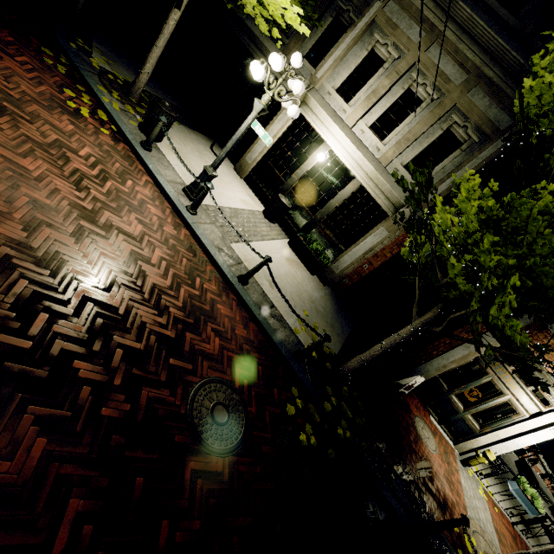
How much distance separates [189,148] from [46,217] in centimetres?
567

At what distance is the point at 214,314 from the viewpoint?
4.98 m

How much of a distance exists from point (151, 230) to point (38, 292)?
2284 millimetres

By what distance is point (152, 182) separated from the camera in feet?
20.3

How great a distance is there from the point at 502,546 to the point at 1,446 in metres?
11.0

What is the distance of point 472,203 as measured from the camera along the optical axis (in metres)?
3.60

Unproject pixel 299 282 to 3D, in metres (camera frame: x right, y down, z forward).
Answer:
(0.68, 0.17, 8.24)

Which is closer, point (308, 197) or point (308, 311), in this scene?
point (308, 311)

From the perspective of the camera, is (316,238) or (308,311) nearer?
(308,311)

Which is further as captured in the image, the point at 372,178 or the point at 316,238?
the point at 316,238

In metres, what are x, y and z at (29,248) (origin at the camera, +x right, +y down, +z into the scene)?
(-3.01, -0.34, 3.37)

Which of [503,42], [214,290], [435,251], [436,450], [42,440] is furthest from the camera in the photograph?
[436,450]

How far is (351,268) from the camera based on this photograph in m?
9.34

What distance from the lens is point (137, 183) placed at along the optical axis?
575 cm

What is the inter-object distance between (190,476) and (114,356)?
1.63 meters

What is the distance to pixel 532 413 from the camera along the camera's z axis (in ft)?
26.7

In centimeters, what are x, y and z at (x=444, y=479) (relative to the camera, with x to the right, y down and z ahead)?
(435, 524, 719)

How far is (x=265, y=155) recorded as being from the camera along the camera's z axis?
9.88 meters

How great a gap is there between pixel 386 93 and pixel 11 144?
28.8ft

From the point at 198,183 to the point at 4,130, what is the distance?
127 inches

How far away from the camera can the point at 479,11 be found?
6660 mm

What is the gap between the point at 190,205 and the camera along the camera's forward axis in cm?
620

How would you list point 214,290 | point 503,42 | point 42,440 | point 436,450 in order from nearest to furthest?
point 42,440
point 214,290
point 503,42
point 436,450
